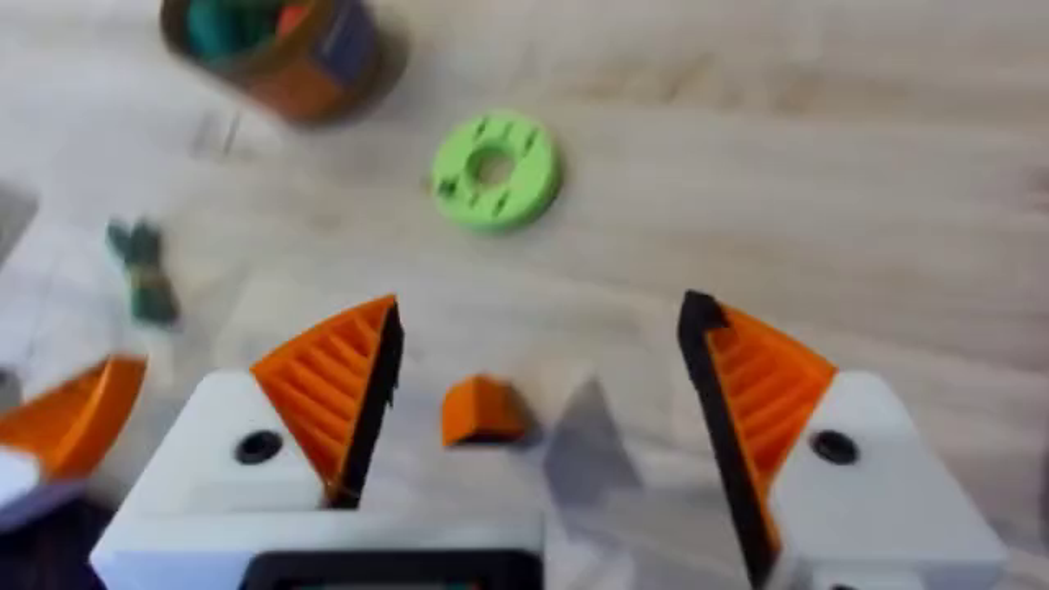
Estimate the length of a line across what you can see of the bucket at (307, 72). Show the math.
Real size ≈ 13.0 cm
Edges: (187, 61), (377, 61)
Apparent size = 377 - 187 = 190 px
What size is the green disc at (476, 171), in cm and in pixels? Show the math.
Real size ≈ 8.9 cm
Edges: (433, 171), (558, 171)
Apparent size = 558 - 433 = 125 px
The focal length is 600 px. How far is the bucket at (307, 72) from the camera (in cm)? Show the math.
Depth = focal length * real size / apparent size = 600 * 13.0 / 190 = 41.1 cm
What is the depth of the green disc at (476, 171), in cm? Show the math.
Depth = focal length * real size / apparent size = 600 * 8.9 / 125 = 42.7 cm
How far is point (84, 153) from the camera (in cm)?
55.6
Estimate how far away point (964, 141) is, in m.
0.348
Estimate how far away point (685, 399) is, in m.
0.349
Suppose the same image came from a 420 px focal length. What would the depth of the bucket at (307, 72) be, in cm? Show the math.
Depth = focal length * real size / apparent size = 420 * 13.0 / 190 = 28.7 cm
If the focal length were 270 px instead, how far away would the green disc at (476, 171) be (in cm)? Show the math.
Depth = focal length * real size / apparent size = 270 * 8.9 / 125 = 19.2 cm
